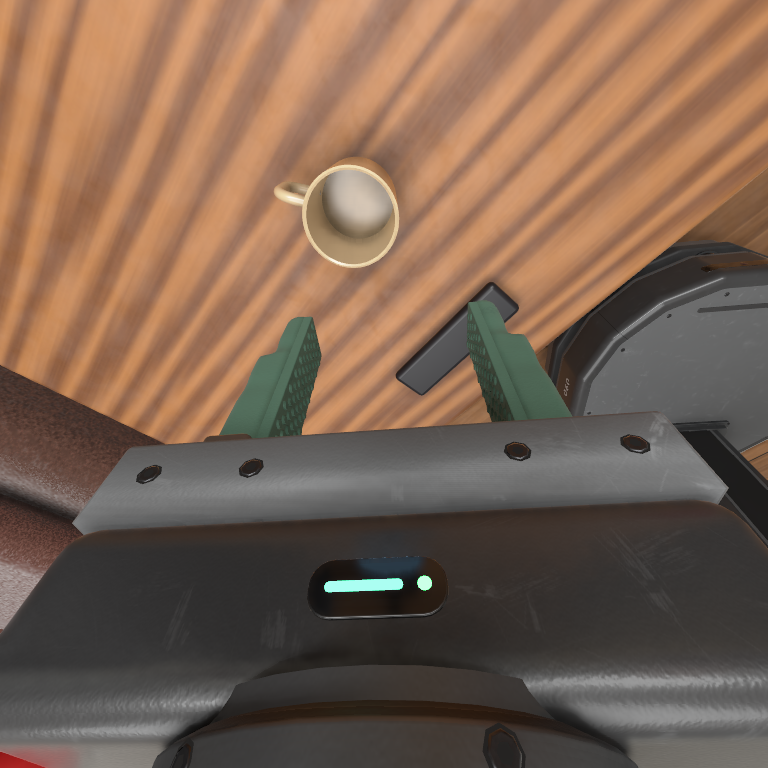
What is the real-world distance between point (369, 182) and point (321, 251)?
4.48 inches

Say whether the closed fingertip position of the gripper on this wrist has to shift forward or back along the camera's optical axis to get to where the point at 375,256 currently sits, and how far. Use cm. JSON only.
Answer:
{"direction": "forward", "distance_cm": 24.2}

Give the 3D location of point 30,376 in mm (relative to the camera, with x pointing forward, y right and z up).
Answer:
(621, -572, 12)

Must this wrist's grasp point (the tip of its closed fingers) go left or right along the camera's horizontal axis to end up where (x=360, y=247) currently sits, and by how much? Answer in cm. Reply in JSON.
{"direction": "left", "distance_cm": 3.1}

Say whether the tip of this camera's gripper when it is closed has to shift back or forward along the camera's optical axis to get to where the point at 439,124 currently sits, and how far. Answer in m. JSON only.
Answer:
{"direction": "forward", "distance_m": 0.251}

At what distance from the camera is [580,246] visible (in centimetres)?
48.4

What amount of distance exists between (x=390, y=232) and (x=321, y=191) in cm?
10.2

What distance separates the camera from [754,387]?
2.777 feet

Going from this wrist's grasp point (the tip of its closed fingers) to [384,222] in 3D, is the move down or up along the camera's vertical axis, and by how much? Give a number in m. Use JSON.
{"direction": "up", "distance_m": 0.173}

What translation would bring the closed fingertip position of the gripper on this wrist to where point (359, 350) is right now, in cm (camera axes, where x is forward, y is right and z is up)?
(41.8, -4.0, 2.8)

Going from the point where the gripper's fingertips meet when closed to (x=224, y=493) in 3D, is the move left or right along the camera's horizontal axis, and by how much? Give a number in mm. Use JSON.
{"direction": "left", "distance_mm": 32}

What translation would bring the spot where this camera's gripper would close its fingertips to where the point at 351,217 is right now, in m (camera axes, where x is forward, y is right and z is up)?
(0.302, -0.042, 0.178)

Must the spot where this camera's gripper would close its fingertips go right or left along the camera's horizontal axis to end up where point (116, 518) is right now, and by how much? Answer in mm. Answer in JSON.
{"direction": "left", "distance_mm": 50}

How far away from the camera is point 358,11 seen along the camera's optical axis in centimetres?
36.3

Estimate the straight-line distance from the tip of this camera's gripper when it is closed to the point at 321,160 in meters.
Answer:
0.364

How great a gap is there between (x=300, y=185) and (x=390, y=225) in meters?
0.108

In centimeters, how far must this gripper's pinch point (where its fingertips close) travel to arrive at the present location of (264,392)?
6.6

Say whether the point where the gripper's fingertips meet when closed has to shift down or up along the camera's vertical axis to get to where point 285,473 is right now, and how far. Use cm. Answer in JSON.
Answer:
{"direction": "down", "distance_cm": 4.0}

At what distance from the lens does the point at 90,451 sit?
96.2 centimetres

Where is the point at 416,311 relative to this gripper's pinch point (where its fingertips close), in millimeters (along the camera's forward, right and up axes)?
(379, 43, 79)
